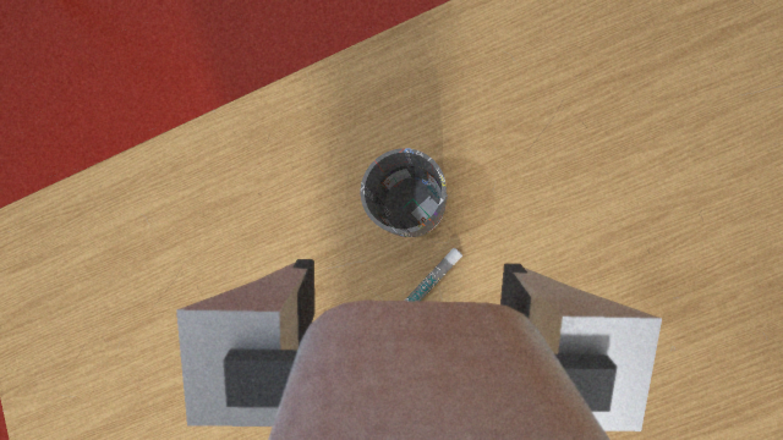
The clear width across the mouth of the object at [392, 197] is 61 mm.
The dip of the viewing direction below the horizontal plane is 78°.
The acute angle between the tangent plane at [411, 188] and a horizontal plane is 0°.
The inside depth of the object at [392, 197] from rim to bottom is 67 mm.
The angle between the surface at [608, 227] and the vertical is 90°.
